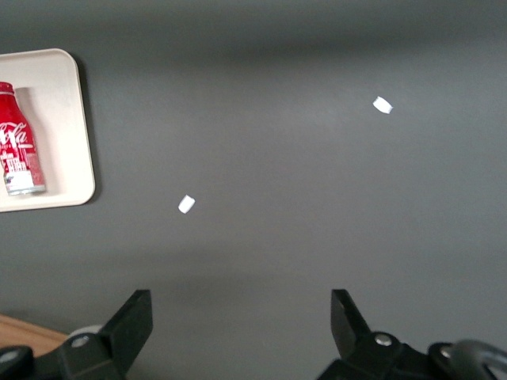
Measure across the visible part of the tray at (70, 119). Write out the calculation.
Actual size ≈ 27.3 cm
Edge pixels: (33, 52), (48, 206)
Size in the image = √((48 − 33)² + (206 − 52)²) = 155 px
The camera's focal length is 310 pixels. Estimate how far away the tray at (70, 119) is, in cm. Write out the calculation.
Depth = focal length × actual size ÷ size in the image = 310 × 27.3 ÷ 155 = 54.6 cm
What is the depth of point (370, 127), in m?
0.527
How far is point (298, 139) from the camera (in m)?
0.533
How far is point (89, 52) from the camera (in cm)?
53.0
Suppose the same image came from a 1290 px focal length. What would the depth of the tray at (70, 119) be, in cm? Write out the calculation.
Depth = focal length × actual size ÷ size in the image = 1290 × 27.3 ÷ 155 = 227.2 cm
